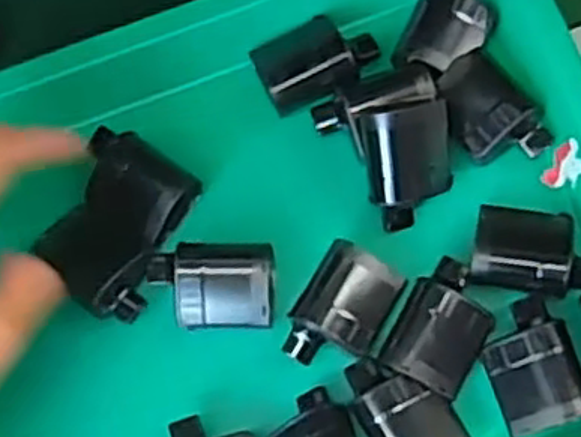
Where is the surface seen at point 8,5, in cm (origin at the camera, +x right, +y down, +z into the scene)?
(-14.9, -11.2, 52.4)

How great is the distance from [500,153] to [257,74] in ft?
0.392

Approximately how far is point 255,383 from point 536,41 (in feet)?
0.651

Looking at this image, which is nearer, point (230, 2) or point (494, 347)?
point (494, 347)

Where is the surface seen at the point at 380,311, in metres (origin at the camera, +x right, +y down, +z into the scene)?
(0.039, 0.040, 0.411)

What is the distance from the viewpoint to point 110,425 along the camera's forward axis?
0.423 metres

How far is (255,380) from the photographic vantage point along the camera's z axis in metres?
0.421

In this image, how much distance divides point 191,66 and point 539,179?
169 millimetres

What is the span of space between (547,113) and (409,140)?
2.67 inches

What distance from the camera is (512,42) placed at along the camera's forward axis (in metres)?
0.442

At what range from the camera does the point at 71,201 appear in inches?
17.26

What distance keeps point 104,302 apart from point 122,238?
0.031 metres

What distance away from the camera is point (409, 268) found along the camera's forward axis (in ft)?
1.365

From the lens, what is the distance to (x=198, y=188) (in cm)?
44.5

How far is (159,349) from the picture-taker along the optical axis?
428 millimetres

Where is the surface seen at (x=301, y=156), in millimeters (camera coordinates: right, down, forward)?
(5, -28, 448)

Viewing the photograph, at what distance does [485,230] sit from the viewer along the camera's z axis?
41.4 cm

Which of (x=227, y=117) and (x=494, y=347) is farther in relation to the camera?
(x=227, y=117)

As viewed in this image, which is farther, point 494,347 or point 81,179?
point 81,179

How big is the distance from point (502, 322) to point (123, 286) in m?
0.168

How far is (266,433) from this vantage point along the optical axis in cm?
40.1
